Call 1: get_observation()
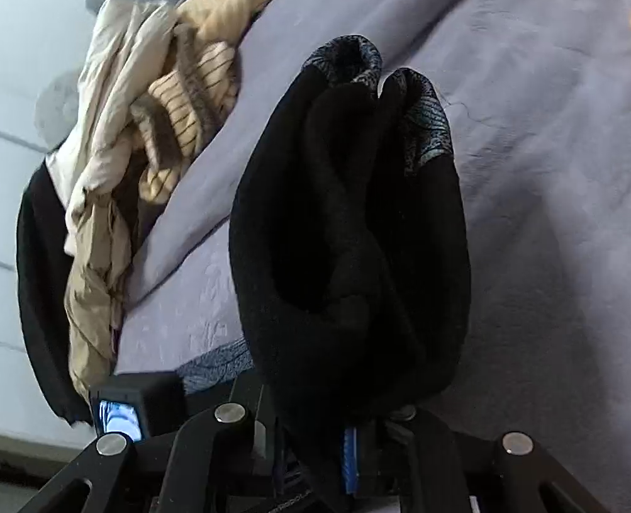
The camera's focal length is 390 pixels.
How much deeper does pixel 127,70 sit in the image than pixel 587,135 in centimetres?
34.0
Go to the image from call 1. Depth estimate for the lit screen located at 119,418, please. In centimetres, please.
18.6
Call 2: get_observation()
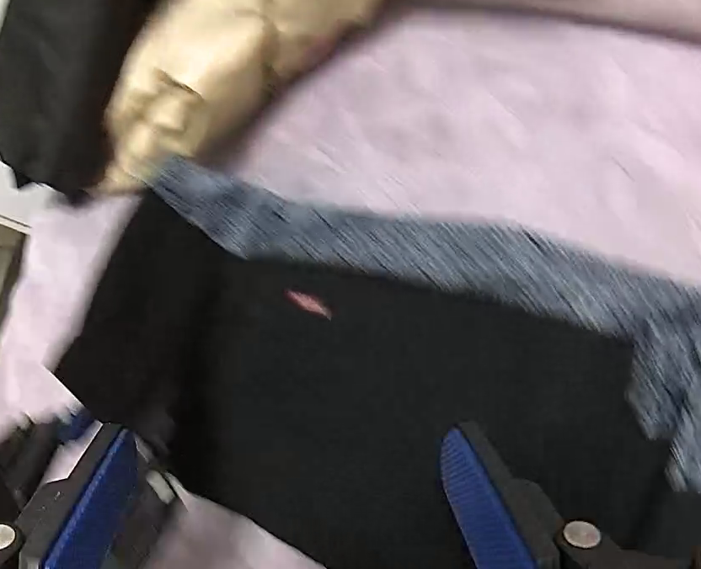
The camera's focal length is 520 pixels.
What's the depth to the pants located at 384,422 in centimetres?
25.6
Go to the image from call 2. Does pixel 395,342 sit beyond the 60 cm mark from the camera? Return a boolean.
false
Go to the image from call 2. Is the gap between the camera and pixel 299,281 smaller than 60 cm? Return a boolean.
true
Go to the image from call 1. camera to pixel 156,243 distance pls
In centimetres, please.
55.8
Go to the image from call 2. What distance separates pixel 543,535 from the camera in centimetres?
7.4
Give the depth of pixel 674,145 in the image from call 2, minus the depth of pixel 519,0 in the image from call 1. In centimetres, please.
4.7
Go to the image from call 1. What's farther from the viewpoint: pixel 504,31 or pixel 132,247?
pixel 132,247
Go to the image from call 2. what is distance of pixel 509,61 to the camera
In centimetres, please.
28.9
